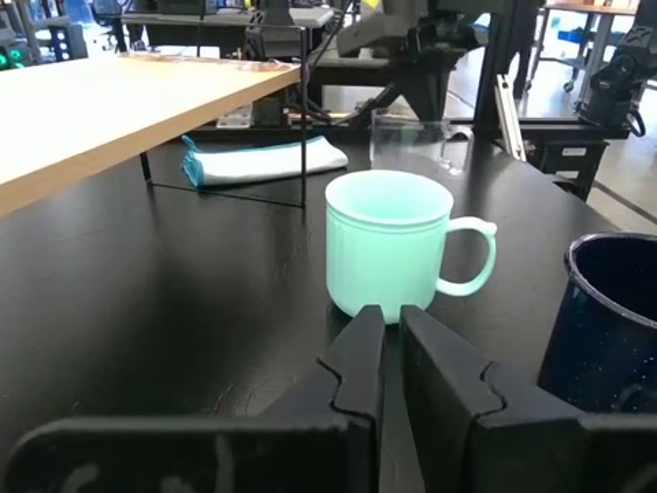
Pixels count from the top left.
### Relative to the camera, is pixel (633,267) nearer than pixel (111,99)? Return a boolean.
True

### Kindly provide the distance between pixel (587,207) and pixel (207,186). Answer in cm. Reply in plain English.
roughly 44 centimetres

### Please report the distance between the lens and pixel (416,234). Answer in cm. Reply in plain English.
About 27 centimetres.

### Depth estimate for pixel (392,352), please. Answer in cm. Reply in plain English.
The depth is 29 centimetres.

### which is deeper pixel (430,292) or pixel (207,186)
Reply in plain English.
Pixel (207,186) is further away.

### How far away does pixel (587,207) sit from the point where this was shot? Answer in cm. Reply in plain English.
Looks like 49 centimetres.

